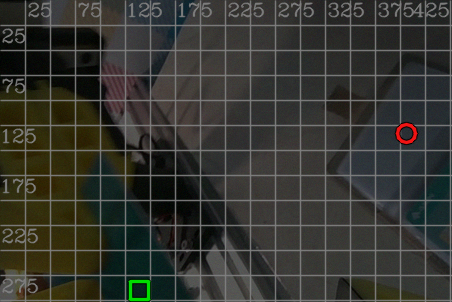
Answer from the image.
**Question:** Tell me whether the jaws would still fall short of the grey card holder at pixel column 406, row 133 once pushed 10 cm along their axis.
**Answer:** Yes.

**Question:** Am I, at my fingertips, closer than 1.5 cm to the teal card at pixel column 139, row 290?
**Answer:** No.

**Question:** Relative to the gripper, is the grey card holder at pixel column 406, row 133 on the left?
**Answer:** No.

